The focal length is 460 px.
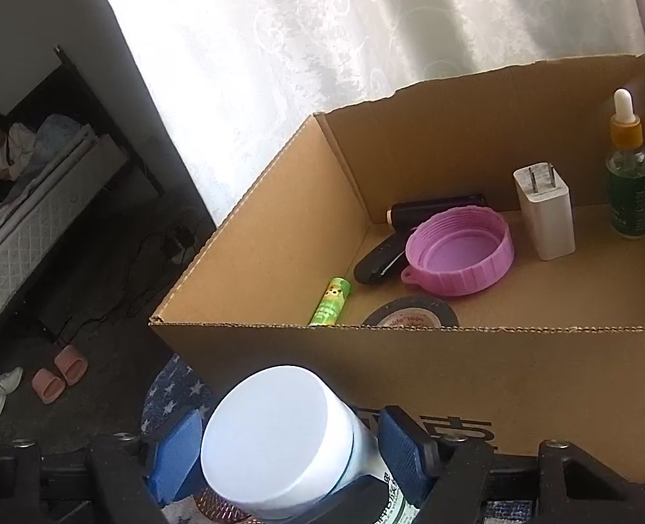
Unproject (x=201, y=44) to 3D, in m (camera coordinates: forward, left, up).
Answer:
(0.469, 0.129, 0.245)

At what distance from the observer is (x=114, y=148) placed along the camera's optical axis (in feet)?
6.886

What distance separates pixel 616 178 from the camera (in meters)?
0.246

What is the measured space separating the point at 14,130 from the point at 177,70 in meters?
2.342

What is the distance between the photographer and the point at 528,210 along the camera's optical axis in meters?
0.276

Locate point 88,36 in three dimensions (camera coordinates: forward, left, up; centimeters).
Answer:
(179.1, 105.1, 107.6)

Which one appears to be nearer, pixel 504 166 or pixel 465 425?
pixel 465 425

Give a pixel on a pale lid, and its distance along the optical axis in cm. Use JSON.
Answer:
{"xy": [276, 439], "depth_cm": 11.8}

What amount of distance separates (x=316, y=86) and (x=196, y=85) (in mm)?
217

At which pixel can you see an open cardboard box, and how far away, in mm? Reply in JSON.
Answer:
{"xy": [544, 389], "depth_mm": 135}

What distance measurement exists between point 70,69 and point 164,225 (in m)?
0.952

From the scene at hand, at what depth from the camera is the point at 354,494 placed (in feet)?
0.368

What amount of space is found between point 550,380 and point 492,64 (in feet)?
3.149

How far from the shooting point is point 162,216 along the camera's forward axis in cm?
207.8

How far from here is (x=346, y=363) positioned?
0.557 ft

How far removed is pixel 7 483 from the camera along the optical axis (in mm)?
66

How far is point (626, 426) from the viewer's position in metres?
0.131

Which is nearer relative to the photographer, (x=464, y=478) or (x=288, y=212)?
(x=464, y=478)
